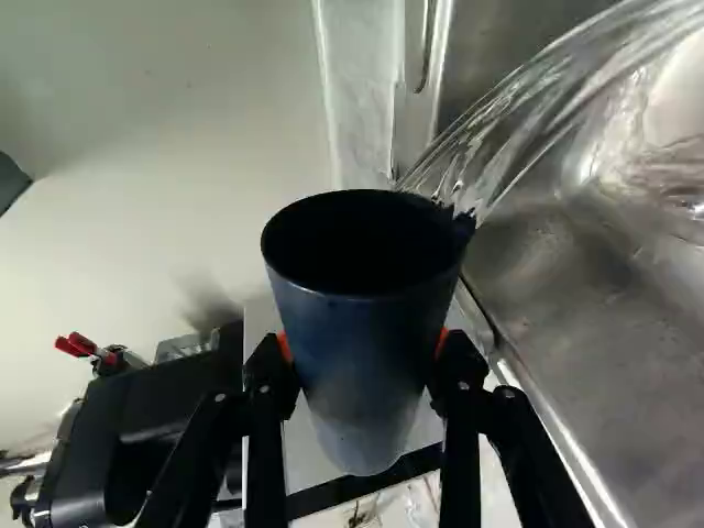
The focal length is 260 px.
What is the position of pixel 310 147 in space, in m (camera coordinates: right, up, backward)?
(-0.083, 0.206, -0.426)

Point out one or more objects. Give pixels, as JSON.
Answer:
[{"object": "cup", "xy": [359, 320]}]

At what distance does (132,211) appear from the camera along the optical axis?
425 millimetres

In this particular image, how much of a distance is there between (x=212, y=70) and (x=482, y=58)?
316mm

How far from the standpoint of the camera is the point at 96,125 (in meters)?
0.332

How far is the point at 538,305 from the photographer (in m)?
0.260

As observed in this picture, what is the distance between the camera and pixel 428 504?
0.732 metres

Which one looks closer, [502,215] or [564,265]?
[564,265]

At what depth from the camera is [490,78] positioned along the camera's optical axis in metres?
0.259

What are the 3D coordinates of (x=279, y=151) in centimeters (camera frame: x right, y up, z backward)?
(-13.0, 19.7, -41.7)

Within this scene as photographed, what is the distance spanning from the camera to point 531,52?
245 mm

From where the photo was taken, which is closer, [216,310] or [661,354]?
[661,354]

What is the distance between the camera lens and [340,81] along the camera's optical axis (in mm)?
348

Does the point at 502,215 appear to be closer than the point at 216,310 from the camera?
Yes

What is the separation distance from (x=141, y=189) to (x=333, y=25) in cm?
36.4

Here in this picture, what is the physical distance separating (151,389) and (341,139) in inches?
21.23

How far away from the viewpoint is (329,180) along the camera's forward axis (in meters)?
0.476

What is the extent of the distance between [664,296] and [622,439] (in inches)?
6.23
